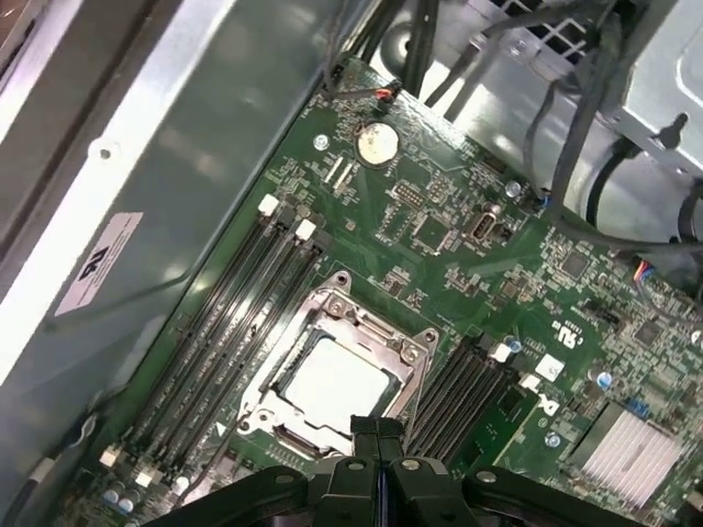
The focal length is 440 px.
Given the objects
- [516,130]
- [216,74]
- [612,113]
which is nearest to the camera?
[216,74]

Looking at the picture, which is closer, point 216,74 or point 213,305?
point 216,74

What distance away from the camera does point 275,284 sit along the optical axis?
0.225 meters

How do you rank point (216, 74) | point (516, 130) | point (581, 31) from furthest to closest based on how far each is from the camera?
point (516, 130), point (581, 31), point (216, 74)

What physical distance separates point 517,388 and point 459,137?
134 millimetres

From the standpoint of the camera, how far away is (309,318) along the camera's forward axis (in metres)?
0.227

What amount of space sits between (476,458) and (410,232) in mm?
121

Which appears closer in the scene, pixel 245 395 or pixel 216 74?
pixel 216 74

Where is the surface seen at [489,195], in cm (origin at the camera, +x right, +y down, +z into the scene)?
(7.3, -3.8, 22.8)

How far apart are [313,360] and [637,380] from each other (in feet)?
0.604

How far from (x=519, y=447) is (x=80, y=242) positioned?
247 millimetres

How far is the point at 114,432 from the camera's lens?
0.231 m

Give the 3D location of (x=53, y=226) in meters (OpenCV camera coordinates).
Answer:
(-0.050, -0.007, 0.073)

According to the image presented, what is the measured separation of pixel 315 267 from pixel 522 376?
0.409 ft

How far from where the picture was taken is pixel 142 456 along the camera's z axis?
223mm

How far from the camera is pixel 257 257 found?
8.74 inches

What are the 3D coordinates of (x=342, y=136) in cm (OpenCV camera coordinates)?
(-0.5, -6.7, 22.0)

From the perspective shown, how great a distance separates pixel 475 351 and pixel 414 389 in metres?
0.039

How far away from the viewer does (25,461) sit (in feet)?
0.543

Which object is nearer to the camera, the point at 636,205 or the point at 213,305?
the point at 213,305

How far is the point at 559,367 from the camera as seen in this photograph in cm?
24.0

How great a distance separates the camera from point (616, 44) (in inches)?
5.92

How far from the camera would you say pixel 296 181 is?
0.727ft
